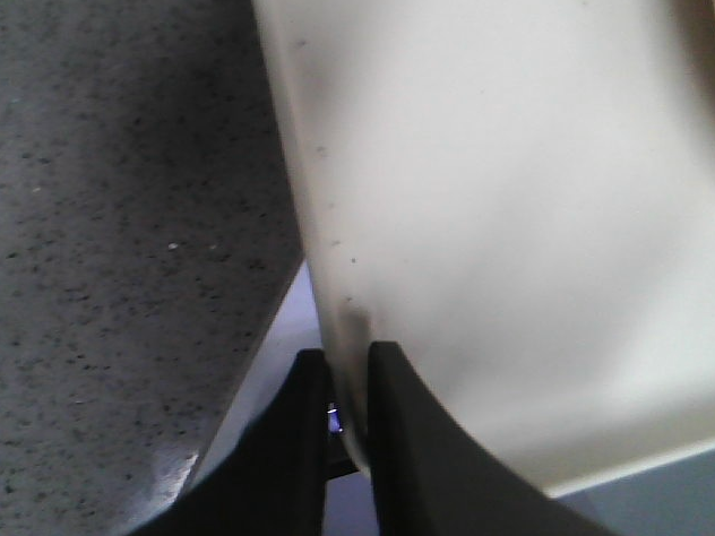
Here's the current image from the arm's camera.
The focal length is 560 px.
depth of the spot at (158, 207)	18.9cm
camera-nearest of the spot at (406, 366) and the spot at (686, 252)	the spot at (406, 366)
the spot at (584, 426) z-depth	14.5cm
